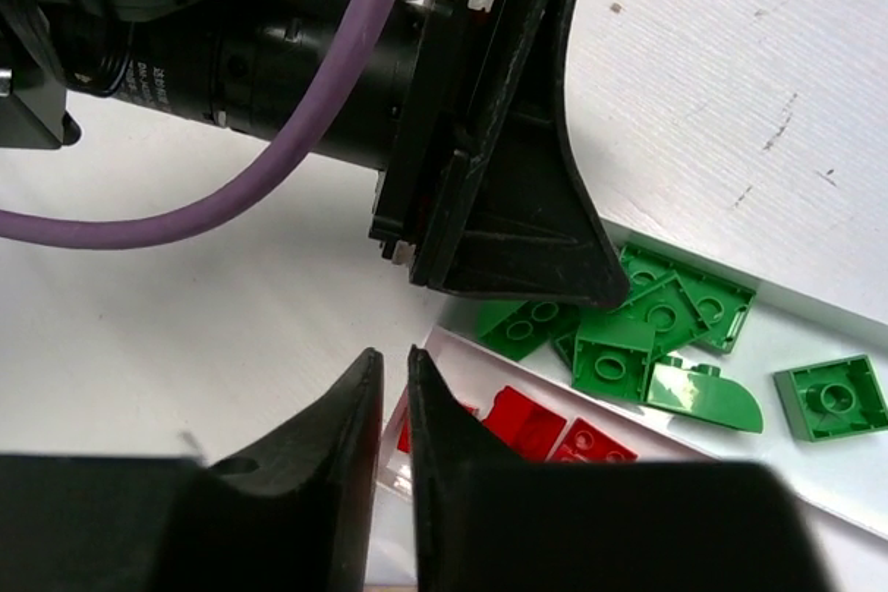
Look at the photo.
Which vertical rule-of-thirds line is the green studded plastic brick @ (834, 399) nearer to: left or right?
Right
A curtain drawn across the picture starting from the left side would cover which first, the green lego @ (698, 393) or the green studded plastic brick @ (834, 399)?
The green lego
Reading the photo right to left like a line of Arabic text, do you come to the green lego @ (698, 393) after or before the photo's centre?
Before
